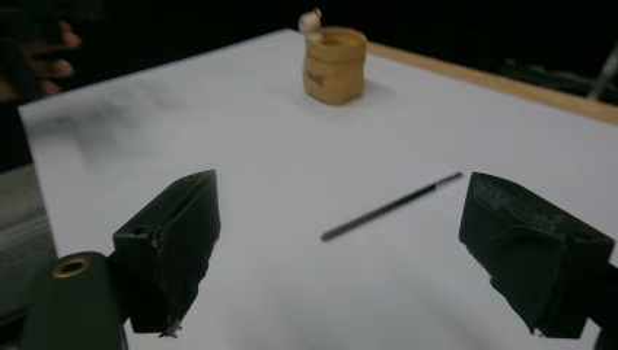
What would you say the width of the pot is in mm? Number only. 76
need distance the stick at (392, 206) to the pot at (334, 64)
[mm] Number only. 196
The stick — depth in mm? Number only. 270
